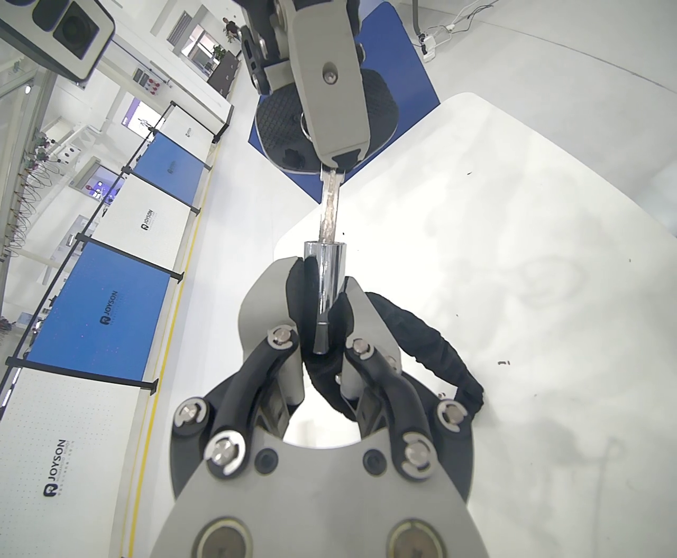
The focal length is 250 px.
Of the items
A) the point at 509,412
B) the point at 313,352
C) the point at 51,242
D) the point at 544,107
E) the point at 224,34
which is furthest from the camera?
the point at 224,34

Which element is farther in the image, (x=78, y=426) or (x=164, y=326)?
(x=164, y=326)

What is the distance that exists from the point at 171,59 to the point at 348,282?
22.139ft

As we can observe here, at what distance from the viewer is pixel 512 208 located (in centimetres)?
34.1

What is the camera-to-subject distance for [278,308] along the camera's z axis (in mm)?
92

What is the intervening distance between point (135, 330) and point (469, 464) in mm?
3654

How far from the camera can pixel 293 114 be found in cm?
10.3

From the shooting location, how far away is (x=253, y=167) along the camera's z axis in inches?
127.87

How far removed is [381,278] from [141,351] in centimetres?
336.6

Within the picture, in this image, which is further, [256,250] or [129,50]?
[129,50]

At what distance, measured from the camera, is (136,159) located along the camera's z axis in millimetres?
3968

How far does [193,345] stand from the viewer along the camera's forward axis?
2366 mm

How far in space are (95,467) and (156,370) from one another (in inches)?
39.60

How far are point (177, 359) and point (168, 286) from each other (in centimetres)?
129.7

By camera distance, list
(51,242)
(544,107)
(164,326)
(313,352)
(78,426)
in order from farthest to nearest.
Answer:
(51,242)
(164,326)
(78,426)
(544,107)
(313,352)

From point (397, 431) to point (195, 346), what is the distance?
2.623 m

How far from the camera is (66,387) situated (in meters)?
2.223

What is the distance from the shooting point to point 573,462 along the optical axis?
20.7 centimetres

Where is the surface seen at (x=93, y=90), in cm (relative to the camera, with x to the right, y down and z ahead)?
(-427.6, -358.4, 423.0)

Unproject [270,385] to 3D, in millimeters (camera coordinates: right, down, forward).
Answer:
(-16, 30, 73)

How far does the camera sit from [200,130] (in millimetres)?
5304

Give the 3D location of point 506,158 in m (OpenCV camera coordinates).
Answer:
(0.283, -0.195, 0.376)
